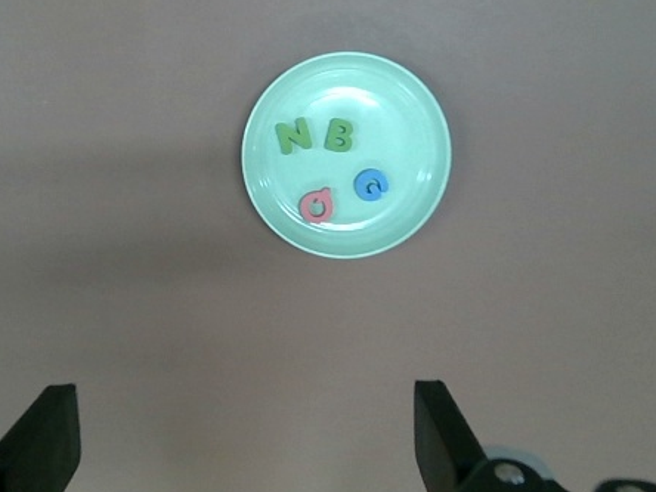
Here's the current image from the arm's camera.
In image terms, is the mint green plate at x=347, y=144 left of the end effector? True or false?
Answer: false
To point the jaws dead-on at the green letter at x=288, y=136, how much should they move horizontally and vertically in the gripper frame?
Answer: 1.9 cm right / 6.0 cm up
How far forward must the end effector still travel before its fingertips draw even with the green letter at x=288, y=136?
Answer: 40.5 cm
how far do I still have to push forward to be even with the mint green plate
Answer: 40.4 cm
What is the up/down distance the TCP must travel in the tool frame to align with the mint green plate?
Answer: 5.2 cm up
